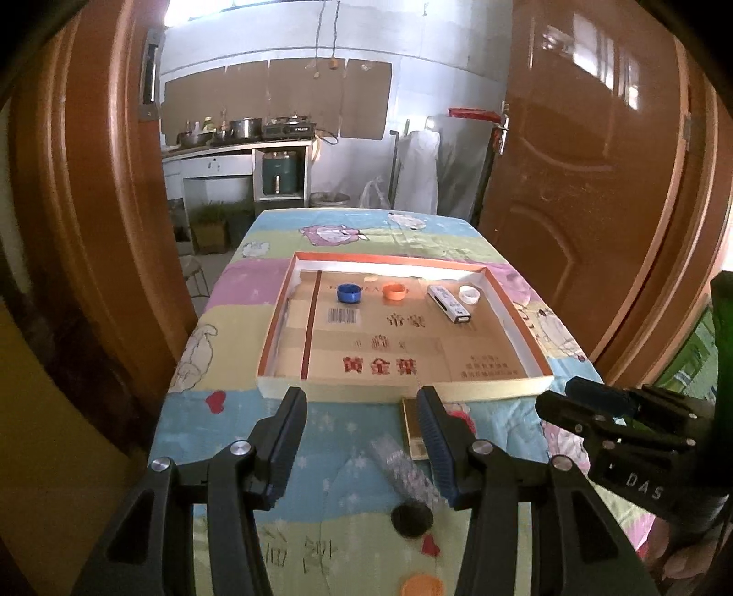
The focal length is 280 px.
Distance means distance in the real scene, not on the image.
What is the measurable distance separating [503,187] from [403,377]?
1034mm

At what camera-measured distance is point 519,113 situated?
717 mm

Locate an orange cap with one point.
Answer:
(423, 587)

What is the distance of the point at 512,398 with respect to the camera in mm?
260

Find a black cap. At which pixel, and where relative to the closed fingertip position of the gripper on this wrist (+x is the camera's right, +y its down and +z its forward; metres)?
(412, 520), offset (0.034, 0.104, 0.027)

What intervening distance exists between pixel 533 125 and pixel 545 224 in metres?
0.375

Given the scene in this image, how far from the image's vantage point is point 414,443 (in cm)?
20.8

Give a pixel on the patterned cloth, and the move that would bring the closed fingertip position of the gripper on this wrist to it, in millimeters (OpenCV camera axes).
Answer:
(321, 440), offset (-35, 65, 88)

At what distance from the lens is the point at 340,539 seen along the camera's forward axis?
156 millimetres

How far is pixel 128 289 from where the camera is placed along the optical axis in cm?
18.3

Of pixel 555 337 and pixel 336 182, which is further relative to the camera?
pixel 336 182

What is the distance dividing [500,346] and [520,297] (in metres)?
0.155

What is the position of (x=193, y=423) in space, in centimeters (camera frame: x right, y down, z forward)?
(-15.3, 9.2, 20.8)

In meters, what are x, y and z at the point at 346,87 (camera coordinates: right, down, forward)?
(-0.125, -1.687, 1.515)

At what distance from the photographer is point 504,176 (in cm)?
92.1

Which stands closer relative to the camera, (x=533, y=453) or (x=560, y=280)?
(x=533, y=453)

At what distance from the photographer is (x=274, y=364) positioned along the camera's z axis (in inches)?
10.62

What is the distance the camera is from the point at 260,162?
145.0cm

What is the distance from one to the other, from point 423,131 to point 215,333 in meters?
1.433

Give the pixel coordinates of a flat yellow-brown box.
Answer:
(413,429)

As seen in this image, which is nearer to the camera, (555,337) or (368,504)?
(368,504)
